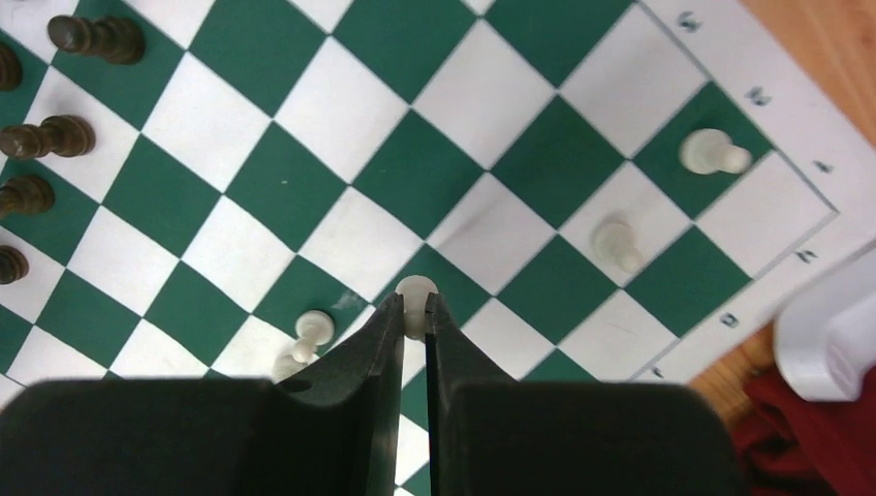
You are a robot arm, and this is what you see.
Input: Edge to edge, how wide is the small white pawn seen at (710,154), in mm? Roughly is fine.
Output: 16 mm wide.
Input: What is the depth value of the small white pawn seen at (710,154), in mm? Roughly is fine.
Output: Its depth is about 150 mm.
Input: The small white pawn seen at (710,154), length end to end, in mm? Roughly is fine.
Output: Roughly 22 mm at its longest.
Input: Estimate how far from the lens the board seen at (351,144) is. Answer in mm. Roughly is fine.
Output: I'd estimate 165 mm.
